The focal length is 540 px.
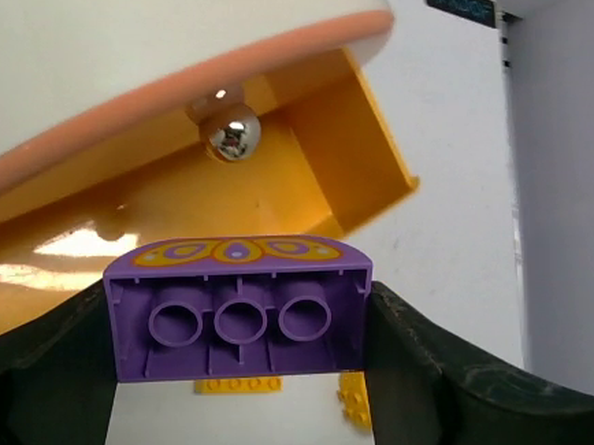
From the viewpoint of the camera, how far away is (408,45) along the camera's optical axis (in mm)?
546

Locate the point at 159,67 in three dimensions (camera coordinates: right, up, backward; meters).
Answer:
(-0.037, 0.041, -0.141)

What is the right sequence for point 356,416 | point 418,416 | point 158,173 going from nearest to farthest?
point 418,416, point 158,173, point 356,416

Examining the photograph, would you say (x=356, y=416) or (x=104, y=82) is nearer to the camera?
(x=104, y=82)

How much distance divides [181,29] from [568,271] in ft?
1.874

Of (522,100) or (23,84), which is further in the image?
(522,100)

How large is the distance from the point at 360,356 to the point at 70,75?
103mm

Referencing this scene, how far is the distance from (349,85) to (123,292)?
191mm

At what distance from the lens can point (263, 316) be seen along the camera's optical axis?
0.125 metres

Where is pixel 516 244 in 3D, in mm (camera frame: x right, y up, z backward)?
(236, -24, -594)

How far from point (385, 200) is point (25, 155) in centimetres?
19.8

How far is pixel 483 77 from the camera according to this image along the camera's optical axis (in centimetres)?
59.8

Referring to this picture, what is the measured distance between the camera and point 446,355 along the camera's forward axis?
0.301ft

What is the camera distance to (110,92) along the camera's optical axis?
5.40 inches

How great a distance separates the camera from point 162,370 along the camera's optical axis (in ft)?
0.421

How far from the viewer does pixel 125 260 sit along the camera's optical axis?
0.129 m

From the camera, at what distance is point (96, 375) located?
11.7cm

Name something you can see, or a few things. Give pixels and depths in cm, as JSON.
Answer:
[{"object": "purple lego", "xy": [238, 306], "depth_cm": 12.9}]
